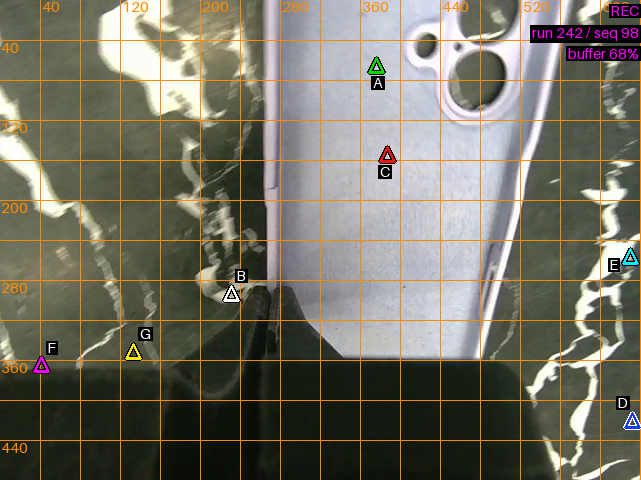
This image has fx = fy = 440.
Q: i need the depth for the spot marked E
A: approx. 160 mm
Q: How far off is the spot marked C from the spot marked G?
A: approx. 121 mm
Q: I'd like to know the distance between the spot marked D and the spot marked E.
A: approx. 88 mm
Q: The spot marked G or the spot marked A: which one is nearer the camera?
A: the spot marked A
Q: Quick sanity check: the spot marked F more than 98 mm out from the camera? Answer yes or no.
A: yes
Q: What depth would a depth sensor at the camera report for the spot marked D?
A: approx. 198 mm
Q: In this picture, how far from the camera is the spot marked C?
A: approx. 138 mm
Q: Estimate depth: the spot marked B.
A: approx. 156 mm
